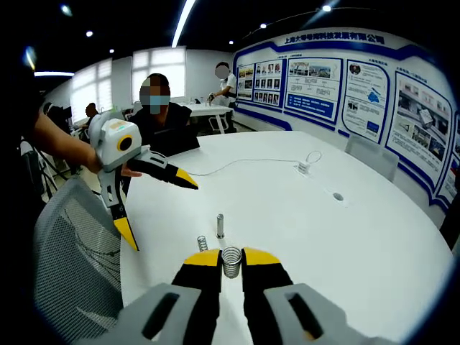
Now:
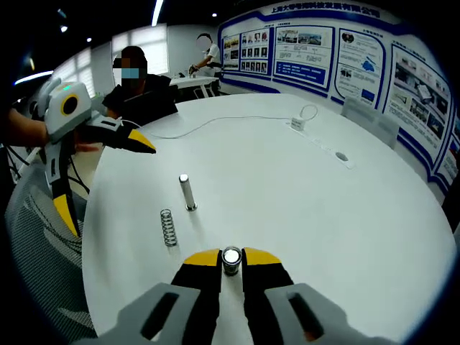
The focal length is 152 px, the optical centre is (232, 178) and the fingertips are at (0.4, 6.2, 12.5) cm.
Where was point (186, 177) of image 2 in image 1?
[222, 216]
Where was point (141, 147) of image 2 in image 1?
[186, 184]
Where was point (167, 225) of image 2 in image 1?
[203, 247]
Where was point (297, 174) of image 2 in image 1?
[300, 214]
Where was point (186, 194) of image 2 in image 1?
[219, 226]
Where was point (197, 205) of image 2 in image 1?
[224, 234]
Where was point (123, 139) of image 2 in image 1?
[171, 175]
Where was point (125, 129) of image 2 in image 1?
[172, 167]
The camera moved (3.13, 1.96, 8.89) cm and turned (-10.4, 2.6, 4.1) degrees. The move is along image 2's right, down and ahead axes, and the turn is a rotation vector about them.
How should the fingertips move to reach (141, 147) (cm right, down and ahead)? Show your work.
Match in image 1: (186, 184)
Lens distortion: too large to triangulate
Estimated depth ≈ 18.2 cm
Right of the camera ≈ -12.7 cm
Down from the camera ≈ -4.3 cm
Offset = (right, down, depth) - fingertips = (-12.7, -4.3, 18.2) - (0.4, 6.2, 12.5) = (-13.1, -10.5, 5.7) cm
Would the fingertips close on that exact spot? no
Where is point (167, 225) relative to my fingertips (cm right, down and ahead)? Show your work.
Match in image 1: (203, 247)
Lens distortion: too large to triangulate
Estimated depth ≈ 17.6 cm
Right of the camera ≈ -8.3 cm
Down from the camera ≈ 6.1 cm
Offset = (right, down, depth) - fingertips = (-8.3, 6.1, 17.6) - (0.4, 6.2, 12.5) = (-8.7, -0.1, 5.1) cm
Would the fingertips close on that exact spot? no
